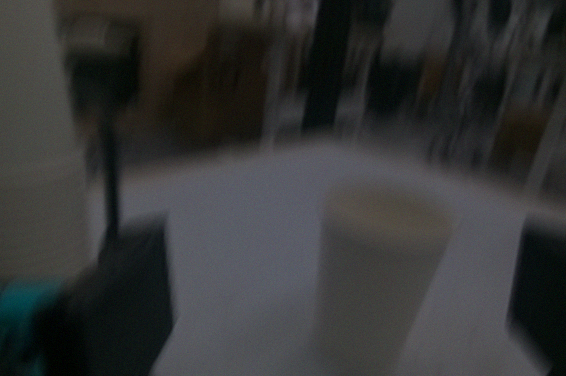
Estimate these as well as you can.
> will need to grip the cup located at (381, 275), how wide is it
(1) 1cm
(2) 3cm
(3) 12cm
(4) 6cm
(4) 6cm
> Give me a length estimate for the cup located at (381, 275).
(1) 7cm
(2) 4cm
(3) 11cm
(3) 11cm
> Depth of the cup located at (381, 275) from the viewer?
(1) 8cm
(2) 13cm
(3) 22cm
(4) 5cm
(3) 22cm
